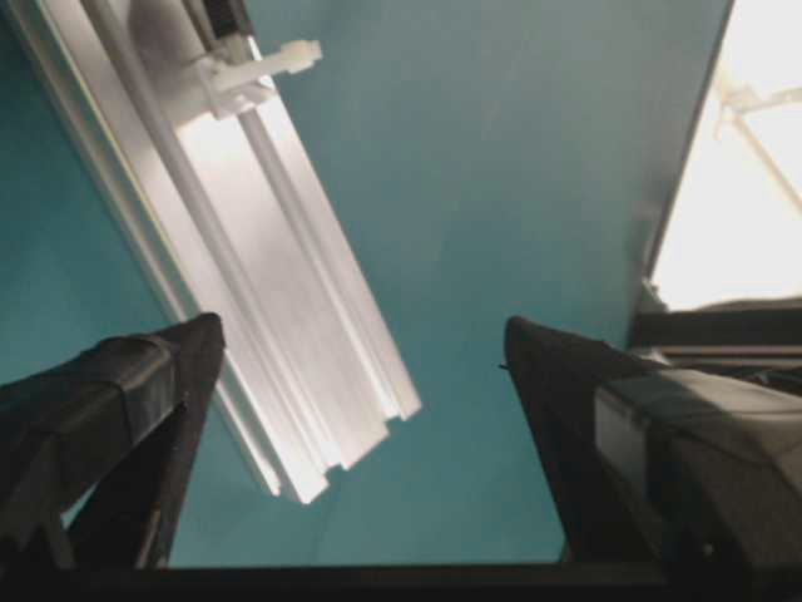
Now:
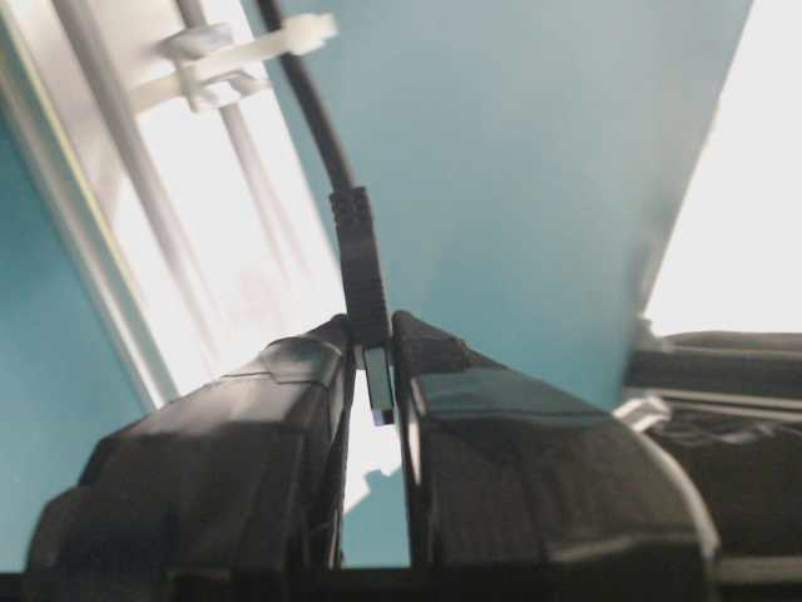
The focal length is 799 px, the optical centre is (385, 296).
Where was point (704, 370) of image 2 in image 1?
[699, 325]
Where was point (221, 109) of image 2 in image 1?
[239, 115]
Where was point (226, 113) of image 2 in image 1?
[244, 118]
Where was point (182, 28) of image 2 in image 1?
[203, 51]
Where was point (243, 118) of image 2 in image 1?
[261, 121]
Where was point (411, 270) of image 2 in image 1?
[419, 247]
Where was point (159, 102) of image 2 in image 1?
[189, 111]
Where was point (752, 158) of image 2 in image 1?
[749, 132]
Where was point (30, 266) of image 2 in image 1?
[94, 253]
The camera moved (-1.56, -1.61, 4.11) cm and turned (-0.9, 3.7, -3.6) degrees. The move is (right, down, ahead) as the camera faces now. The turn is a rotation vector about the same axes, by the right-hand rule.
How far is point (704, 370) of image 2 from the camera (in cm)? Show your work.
Match in image 1: (699, 325)
Lens distortion: small
Without the rotation = (699, 325) rotated by (0.9, -3.7, 3.6) degrees = (639, 330)
Disparity in x = 639 - 704 = -65 px
Pixels from centre = 639 - 385 = 254 px
Depth = (focal length · move right - pixels from centre · move ahead) / disparity = (799 · (-1.56) - 254 · 4.11) / (-65) = (-1246.44 - 1043.94) / (-65) = -2290.38 / (-65) = 35.2 cm
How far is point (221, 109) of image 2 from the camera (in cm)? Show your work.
Match in image 1: (239, 115)
Lens distortion: small
Without the rotation = (239, 115) rotated by (0.9, -3.7, 3.6) degrees = (197, 89)
Disparity in x = 197 - 221 = -24 px
Pixels from centre = 197 - 385 = -188 px
Depth = (focal length · move right - pixels from centre · move ahead) / disparity = (799 · (-1.56) - (-188) · 4.11) / (-24) = (-1246.44 - (-772.68)) / (-24) = -473.76 / (-24) = 19.7 cm
